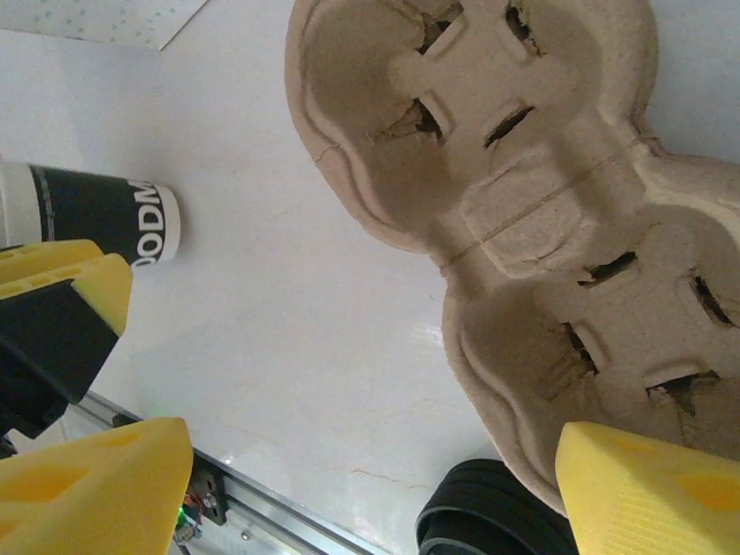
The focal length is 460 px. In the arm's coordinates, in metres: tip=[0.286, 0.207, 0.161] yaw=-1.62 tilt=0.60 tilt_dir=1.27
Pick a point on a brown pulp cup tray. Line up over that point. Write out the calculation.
Brown pulp cup tray: pixel (520, 197)
Where the gripper would land: (509, 307)
Error right in the image ≈ 0.005 m
Error up in the image ≈ 0.042 m
Image right, in the arm's axes = (cos(yaw), sin(yaw)) = (cos(-1.62), sin(-1.62)) = (-0.049, -0.999)
Image up, in the arm's axes = (-sin(yaw), cos(yaw)) = (0.999, -0.049)
Move = error right · image right + error up · image up = 0.005 · (-0.049, -0.999) + 0.042 · (0.999, -0.049) = (0.042, -0.007) m
Goal = tip + move = (0.286, 0.207) + (0.042, -0.007) = (0.328, 0.200) m
Distance to move = √(0.042² + (-0.007)²) = 0.043 m
Lined up before the move (within 0.02 m)? 0.043 ≥ 0.02, so no
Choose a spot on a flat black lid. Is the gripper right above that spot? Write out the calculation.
Flat black lid: pixel (496, 520)
Where the gripper would land: (509, 307)
Error right in the image ≈ -0.002 m
Error up in the image ≈ -0.123 m
Image right, in the arm's axes = (cos(yaw), sin(yaw)) = (cos(-1.62), sin(-1.62)) = (-0.049, -0.999)
Image up, in the arm's axes = (-sin(yaw), cos(yaw)) = (0.999, -0.049)
Move = error right · image right + error up · image up = -0.002 · (-0.049, -0.999) + (-0.123) · (0.999, -0.049) = (-0.123, 0.008) m
Goal = tip + move = (0.286, 0.207) + (-0.123, 0.008) = (0.163, 0.215) m
Distance to move = √((-0.123)² + 0.008²) = 0.123 m
Lined up (within 0.02 m)? 0.123 ≥ 0.02, so no
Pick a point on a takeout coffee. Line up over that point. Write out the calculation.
Takeout coffee: pixel (87, 214)
Where the gripper would land: (509, 307)
Error right in the image ≈ -0.273 m
Error up in the image ≈ 0.008 m
Image right, in the arm's axes = (cos(yaw), sin(yaw)) = (cos(-1.62), sin(-1.62)) = (-0.049, -0.999)
Image up, in the arm's axes = (-sin(yaw), cos(yaw)) = (0.999, -0.049)
Move = error right · image right + error up · image up = -0.273 · (-0.049, -0.999) + 0.008 · (0.999, -0.049) = (0.021, 0.272) m
Goal = tip + move = (0.286, 0.207) + (0.021, 0.272) = (0.307, 0.479) m
Distance to move = √(0.021² + 0.272²) = 0.273 m
Lined up before the move (within 0.02 m)? 0.273 ≥ 0.02, so no
